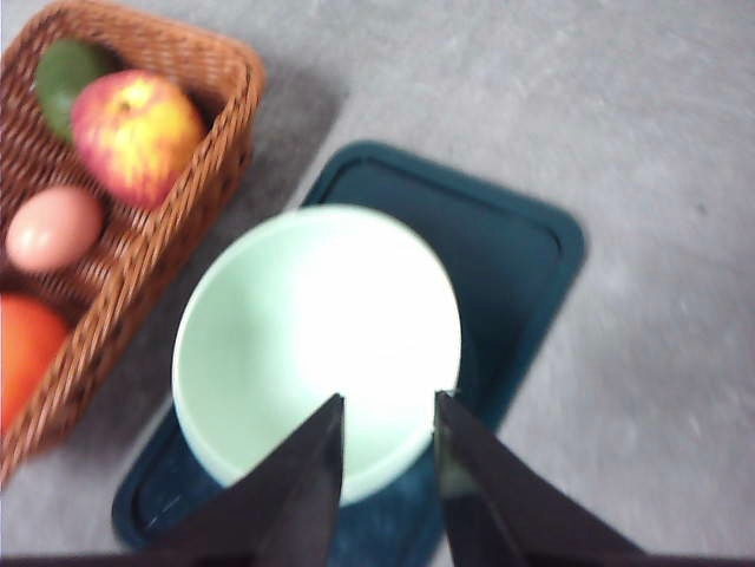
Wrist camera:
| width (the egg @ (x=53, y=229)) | 59 mm |
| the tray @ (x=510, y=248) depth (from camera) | 289 mm |
